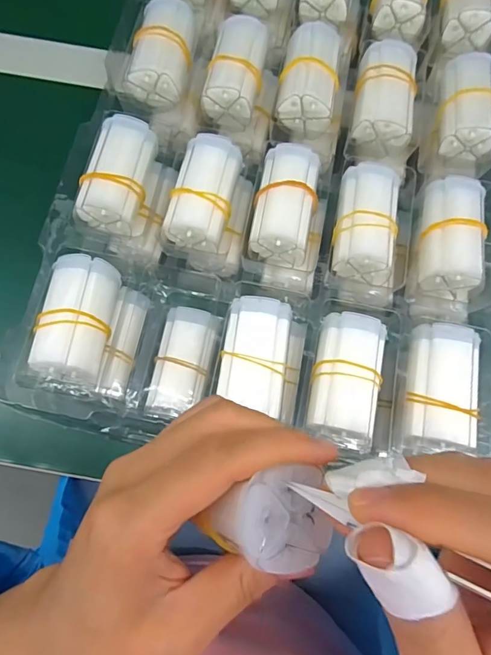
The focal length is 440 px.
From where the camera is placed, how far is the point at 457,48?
1.089 ft

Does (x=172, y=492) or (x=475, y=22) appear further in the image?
(x=475, y=22)

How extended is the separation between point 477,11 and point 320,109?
14.1 cm

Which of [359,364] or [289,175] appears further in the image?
[289,175]

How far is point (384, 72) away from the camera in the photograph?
29.1 centimetres

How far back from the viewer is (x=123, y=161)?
0.26 m

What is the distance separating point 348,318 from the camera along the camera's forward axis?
24.6 cm

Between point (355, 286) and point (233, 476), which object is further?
point (355, 286)

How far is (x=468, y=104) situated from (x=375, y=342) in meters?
0.17

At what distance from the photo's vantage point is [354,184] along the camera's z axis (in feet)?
0.90

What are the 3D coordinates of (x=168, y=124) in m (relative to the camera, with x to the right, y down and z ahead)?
(-0.055, -0.144, 0.311)

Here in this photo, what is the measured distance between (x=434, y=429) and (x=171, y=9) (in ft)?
1.03

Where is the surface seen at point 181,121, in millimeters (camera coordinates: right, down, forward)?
(-45, -144, 309)

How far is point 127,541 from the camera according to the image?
0.456 ft

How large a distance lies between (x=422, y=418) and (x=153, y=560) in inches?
6.12

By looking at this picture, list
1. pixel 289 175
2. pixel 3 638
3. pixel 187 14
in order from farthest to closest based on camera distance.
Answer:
pixel 187 14
pixel 289 175
pixel 3 638

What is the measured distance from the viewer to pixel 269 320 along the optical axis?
0.24 meters

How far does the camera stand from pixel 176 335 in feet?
0.90

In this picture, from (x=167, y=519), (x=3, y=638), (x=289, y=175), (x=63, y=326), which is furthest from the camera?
(x=289, y=175)

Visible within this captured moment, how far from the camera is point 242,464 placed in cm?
14.8

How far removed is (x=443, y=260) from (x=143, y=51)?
233 millimetres

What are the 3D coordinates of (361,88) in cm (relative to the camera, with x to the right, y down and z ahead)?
(7.8, -15.9, 29.6)

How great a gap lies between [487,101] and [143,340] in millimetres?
264
